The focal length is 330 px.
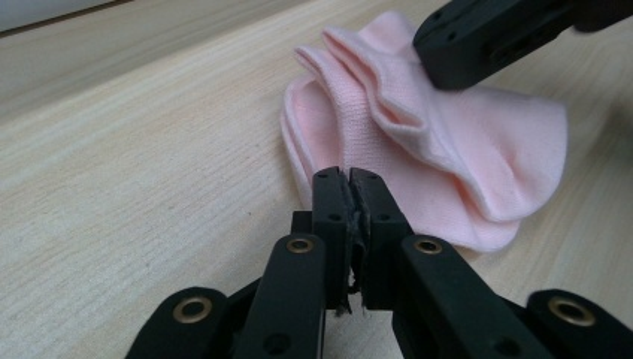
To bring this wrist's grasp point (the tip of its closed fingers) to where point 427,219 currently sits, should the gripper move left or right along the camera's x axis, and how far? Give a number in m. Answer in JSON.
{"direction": "right", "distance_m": 0.025}

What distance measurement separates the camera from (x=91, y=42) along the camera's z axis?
13.7cm

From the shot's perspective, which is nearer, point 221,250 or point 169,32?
point 221,250

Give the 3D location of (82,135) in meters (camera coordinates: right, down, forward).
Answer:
(-0.083, -0.016, 0.114)

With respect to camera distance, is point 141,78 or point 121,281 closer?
point 121,281

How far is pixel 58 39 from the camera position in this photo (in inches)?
5.30

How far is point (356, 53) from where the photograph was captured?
10.1 cm

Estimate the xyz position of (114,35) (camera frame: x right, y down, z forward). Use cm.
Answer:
(-8.9, -6.4, 14.2)

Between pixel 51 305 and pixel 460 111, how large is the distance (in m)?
0.139

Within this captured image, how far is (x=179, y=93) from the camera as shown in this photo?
132mm

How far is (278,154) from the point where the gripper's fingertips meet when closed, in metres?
0.032

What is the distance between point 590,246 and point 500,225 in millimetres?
58

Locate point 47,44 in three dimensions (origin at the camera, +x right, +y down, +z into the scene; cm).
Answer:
(-11.1, -5.6, 13.2)

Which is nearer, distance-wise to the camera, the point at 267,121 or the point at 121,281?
the point at 121,281

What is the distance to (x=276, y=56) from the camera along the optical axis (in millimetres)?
155

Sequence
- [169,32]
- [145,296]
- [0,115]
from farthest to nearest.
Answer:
[169,32] > [0,115] > [145,296]

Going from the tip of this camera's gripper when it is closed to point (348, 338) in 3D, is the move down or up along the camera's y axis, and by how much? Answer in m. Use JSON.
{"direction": "down", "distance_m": 0.040}

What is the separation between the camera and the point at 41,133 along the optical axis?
0.112m

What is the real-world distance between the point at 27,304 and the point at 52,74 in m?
0.088

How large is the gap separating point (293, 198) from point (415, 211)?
4.2cm

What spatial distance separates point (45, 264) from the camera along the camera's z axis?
0.092 metres

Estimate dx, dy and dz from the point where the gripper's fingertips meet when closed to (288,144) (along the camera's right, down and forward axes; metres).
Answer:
(-0.019, -0.020, 0.000)

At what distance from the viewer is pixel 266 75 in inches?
5.78

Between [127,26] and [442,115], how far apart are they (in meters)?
0.142

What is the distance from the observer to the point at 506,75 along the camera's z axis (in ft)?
0.602

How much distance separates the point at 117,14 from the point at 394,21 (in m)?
0.126

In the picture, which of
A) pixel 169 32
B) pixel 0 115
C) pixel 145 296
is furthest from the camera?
pixel 169 32
